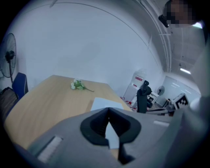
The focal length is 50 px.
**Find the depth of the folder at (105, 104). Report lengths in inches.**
Estimated at 14.8in.

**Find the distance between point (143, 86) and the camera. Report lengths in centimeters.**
172.8cm.

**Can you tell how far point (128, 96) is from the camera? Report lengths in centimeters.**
Somewhere near 137.7cm.

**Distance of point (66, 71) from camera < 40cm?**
No.

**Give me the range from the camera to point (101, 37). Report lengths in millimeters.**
The depth is 678mm.

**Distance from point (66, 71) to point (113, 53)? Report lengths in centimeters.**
Close to 90.5cm.

